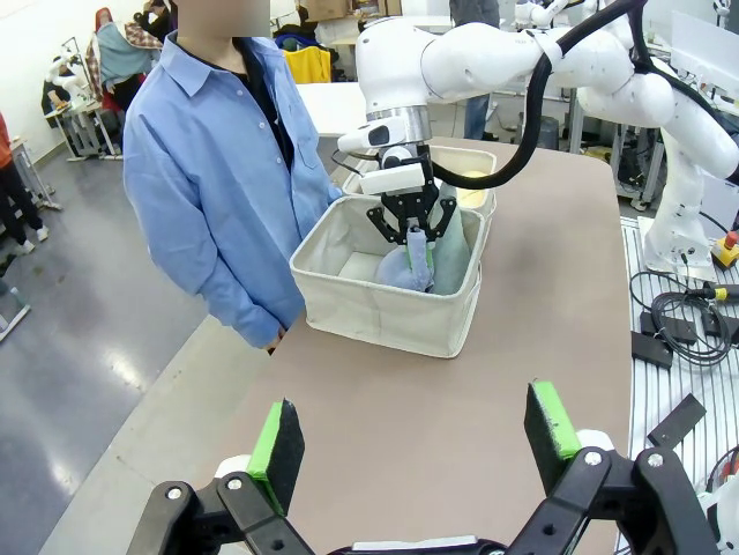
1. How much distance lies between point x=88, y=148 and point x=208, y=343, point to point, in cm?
397.1
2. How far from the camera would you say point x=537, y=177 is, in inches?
40.1
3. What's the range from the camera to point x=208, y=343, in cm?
191.5
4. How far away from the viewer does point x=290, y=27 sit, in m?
4.063
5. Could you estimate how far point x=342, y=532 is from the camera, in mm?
477
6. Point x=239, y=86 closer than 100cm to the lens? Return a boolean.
True
